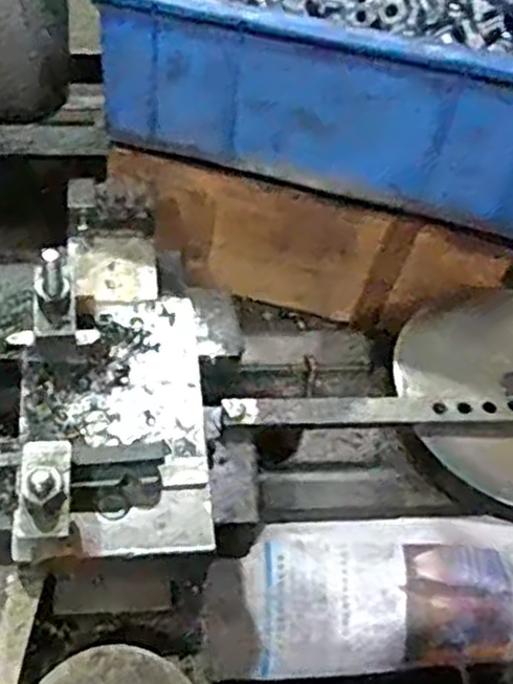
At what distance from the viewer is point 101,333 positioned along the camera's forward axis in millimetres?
514

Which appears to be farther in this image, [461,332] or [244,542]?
[461,332]

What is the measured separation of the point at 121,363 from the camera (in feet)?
1.661

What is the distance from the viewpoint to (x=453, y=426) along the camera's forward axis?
1.872 feet

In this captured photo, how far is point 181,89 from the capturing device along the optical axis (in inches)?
24.09

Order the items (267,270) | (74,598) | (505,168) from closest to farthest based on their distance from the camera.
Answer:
(74,598) < (505,168) < (267,270)

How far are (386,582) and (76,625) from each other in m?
0.264

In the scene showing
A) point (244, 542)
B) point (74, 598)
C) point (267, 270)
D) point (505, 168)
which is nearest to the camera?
point (74, 598)

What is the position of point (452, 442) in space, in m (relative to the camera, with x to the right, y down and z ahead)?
(0.133, 0.069, 0.568)

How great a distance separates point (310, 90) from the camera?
1.920 ft

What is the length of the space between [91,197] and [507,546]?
0.431 meters

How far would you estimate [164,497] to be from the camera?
0.459 meters

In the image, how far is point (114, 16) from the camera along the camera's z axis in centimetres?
57.2

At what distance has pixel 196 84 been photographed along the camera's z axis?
23.87 inches

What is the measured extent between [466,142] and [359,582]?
337mm

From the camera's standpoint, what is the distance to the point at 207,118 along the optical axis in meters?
0.629

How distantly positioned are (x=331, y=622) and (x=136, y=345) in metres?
0.270

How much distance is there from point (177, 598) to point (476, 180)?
1.230ft

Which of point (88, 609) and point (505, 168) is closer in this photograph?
point (88, 609)

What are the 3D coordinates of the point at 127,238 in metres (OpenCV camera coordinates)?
(-0.103, -0.082, 0.624)

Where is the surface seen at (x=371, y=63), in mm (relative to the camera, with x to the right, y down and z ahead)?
(77, -192, 556)

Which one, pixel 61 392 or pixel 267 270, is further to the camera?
pixel 267 270

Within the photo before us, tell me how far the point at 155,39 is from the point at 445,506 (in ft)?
1.304
